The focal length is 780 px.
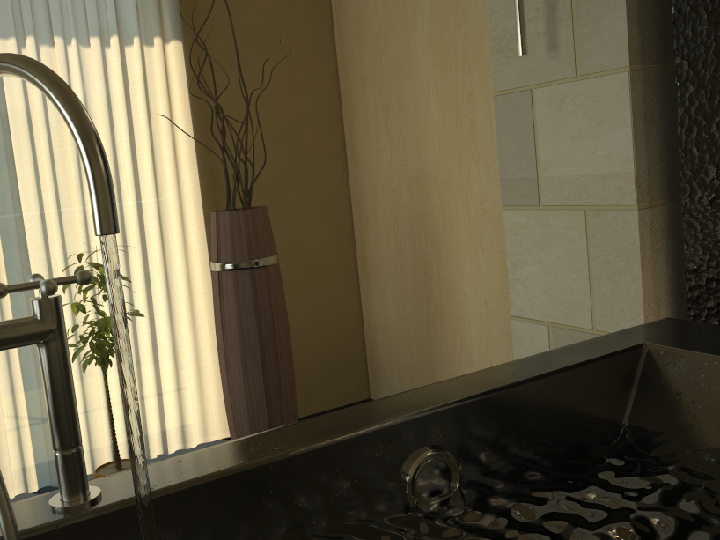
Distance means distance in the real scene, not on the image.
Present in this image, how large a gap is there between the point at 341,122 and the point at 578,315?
1.80 meters

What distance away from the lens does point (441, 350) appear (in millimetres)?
3080

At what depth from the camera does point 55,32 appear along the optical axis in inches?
111

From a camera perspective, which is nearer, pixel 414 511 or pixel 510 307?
pixel 414 511

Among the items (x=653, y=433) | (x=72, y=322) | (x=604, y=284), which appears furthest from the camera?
(x=72, y=322)

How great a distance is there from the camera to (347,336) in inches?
140

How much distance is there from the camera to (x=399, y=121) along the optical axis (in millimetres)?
3085

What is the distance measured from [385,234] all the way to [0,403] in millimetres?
1598

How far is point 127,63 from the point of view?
2.92 m

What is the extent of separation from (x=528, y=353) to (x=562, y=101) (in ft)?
2.27

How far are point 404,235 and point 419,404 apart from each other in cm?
214

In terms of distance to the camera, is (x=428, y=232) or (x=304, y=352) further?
(x=304, y=352)

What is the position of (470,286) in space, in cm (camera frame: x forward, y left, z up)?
(286, -41, -6)

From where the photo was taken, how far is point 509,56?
203 centimetres

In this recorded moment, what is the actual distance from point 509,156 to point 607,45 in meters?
0.43

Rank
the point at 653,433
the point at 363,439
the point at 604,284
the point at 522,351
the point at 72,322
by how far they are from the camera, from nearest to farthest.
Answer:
1. the point at 363,439
2. the point at 653,433
3. the point at 604,284
4. the point at 522,351
5. the point at 72,322

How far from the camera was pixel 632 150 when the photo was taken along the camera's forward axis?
174 cm

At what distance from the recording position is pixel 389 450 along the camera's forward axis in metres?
1.01

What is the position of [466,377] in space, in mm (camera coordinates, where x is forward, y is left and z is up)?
(1171, -159, -161)

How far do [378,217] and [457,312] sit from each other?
61cm

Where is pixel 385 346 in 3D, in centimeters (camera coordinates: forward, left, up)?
(344, -11, -34)

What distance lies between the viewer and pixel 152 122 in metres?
2.99
